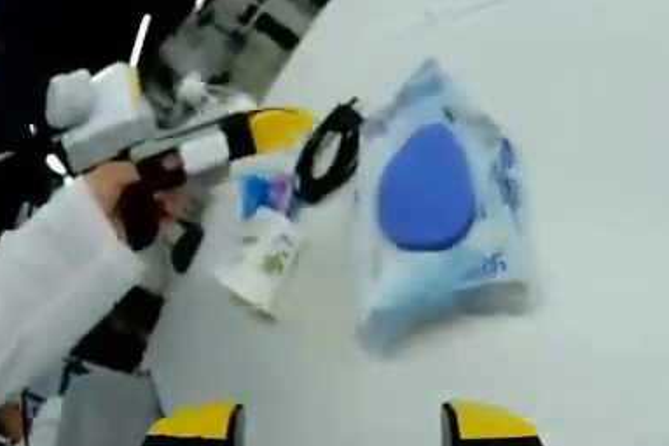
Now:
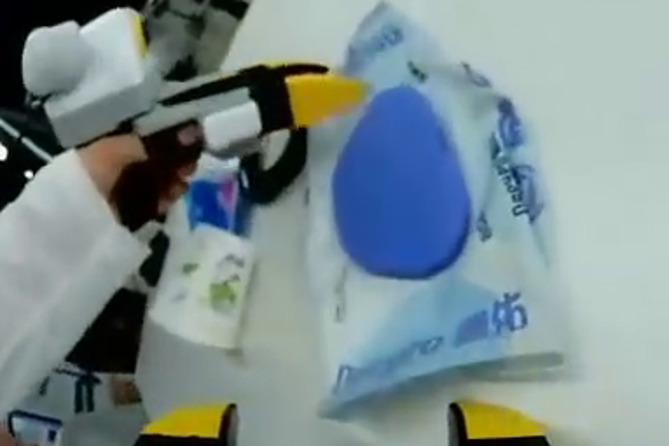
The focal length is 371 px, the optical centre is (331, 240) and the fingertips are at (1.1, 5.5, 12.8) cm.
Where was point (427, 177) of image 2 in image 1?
[448, 185]
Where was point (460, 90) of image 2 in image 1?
[477, 130]
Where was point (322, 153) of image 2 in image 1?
[369, 165]
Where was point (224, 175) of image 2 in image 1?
[276, 177]
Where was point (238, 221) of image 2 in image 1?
[289, 212]
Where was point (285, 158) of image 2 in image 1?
[333, 168]
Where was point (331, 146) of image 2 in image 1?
[377, 161]
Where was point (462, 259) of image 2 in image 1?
[464, 239]
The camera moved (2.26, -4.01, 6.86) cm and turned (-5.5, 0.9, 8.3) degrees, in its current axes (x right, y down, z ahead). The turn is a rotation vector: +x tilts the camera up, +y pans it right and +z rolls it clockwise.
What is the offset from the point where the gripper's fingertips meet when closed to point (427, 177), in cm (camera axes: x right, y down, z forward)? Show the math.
Same point in image 1: (448, 185)
Lens distortion: small
With the camera's turn undone = (448, 185) rotated by (5.5, -0.9, -8.3) degrees = (432, 132)
Shift in y = 132 - 177 = -45 px
Pixels from centre = 132 - 240 = -108 px
Depth = (focal length · move down - pixels from centre · move ahead) / shift = (371 · (-4.01) - (-108) · 6.86) / (-45) = (-1487.71 - (-740.88)) / (-45) = -746.83 / (-45) = 16.6 cm
Right of the camera = (x - centre x) · depth / focal length = (427 - 331) · 16.6 / 371 = 4.3 cm
Down from the camera = (y - centre y) · depth / focal length = (177 - 240) · 16.6 / 371 = -2.8 cm
Offset = (right, down, depth) - fingertips = (4.3, -2.8, 16.6) - (1.1, 5.5, 12.8) = (3.2, -8.3, 3.8) cm
Between the fingers? no
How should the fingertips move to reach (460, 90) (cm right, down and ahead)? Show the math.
Same point in image 1: (477, 130)
Lens distortion: significant, but it mostly cancels in the depth
With the camera's turn undone = (477, 130) rotated by (5.5, -0.9, -8.3) degrees = (455, 70)
Shift in y = 70 - 90 = -20 px
Pixels from centre = 70 - 240 = -170 px
Depth = (focal length · move down - pixels from centre · move ahead) / shift = (371 · (-4.01) - (-170) · 6.86) / (-20) = (-1487.71 - (-1166.2)) / (-20) = -321.51 / (-20) = 16.1 cm
Right of the camera ≈ 6.2 cm
Down from the camera ≈ -7.2 cm
Offset = (right, down, depth) - fingertips = (6.2, -7.2, 16.1) - (1.1, 5.5, 12.8) = (5.1, -12.7, 3.3) cm
Between the fingers? no
